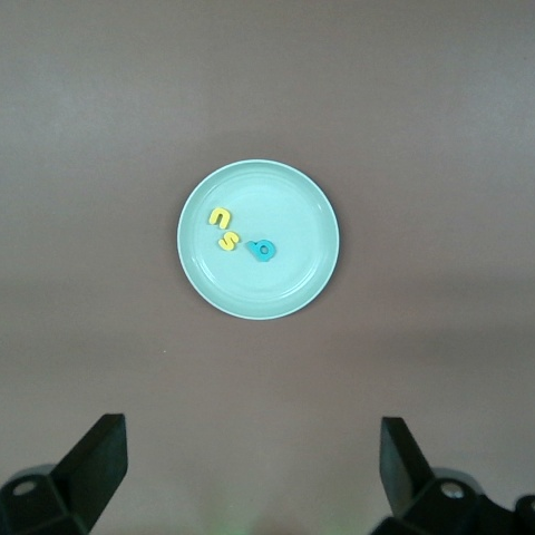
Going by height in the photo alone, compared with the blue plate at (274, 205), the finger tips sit lower.
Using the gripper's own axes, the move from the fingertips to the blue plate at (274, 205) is 0 centimeters right, 9 centimeters up and 39 centimeters forward.
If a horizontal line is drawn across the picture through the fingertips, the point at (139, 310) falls above it.
